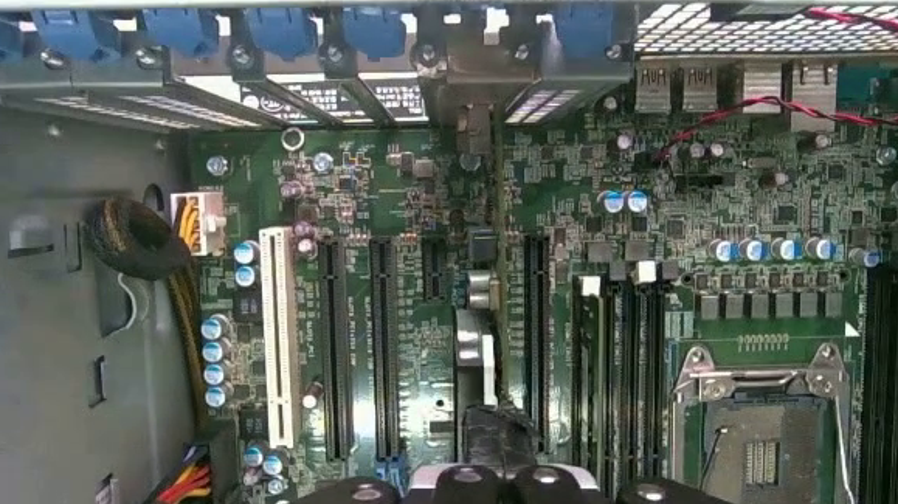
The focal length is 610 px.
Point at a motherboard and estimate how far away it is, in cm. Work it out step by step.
Position in the image: (672, 304)
Edge pixels: (201, 285), (875, 318)
Span in pixels = sqrt((875 - 201)^2 + (318 - 285)^2) = 675 px
Actual span ≈ 27.8 cm
Depth = focal length * actual span / span in pixels = 610 * 27.8 / 675 = 25.1 cm
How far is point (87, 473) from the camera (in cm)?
18.2
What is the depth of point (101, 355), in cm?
19.0
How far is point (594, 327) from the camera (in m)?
0.247
